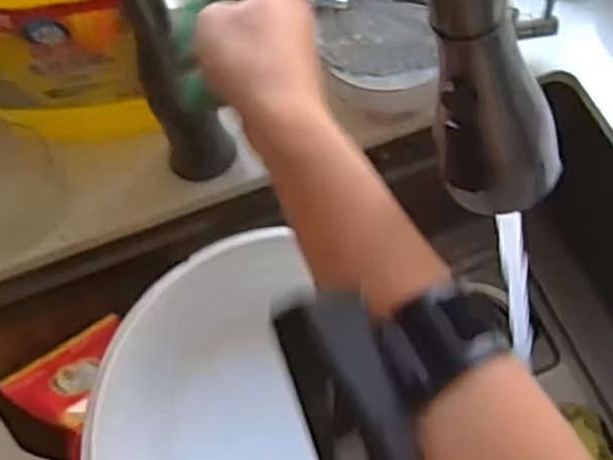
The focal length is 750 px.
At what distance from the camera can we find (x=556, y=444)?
261 millimetres

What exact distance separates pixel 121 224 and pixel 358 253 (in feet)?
1.049

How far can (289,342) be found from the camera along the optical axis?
264 mm

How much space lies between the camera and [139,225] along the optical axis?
1.926ft

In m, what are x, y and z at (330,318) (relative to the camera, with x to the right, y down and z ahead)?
(0.010, 0.030, 0.262)

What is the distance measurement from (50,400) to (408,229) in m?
0.339

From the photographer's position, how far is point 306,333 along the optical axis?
0.859 ft

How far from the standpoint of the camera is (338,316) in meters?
0.264

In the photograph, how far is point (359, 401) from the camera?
0.255 metres

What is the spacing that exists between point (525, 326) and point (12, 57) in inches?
14.91

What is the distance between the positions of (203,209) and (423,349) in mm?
337

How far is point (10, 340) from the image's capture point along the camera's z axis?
59.7 cm

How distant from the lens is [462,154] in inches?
11.57

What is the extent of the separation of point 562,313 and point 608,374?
0.070m

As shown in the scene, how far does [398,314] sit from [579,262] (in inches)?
19.29

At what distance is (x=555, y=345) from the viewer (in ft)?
2.334

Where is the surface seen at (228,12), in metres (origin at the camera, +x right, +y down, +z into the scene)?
(-0.036, -0.104, 0.358)

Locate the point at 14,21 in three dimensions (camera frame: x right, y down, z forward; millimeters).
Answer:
(-181, -134, 498)
